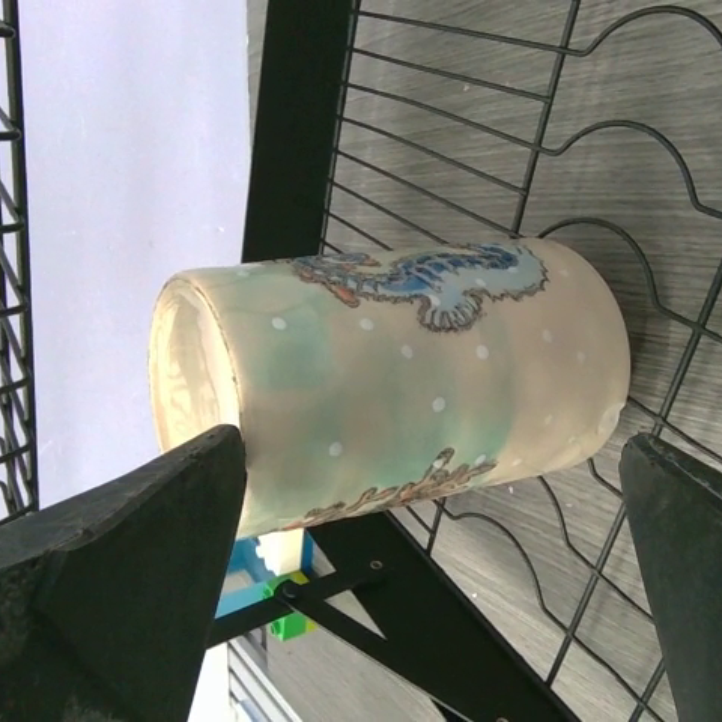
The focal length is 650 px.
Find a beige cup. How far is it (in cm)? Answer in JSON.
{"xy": [414, 372], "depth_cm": 16.8}
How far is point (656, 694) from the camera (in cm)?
24.4
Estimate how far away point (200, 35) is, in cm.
53.5
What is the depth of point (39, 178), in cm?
48.5
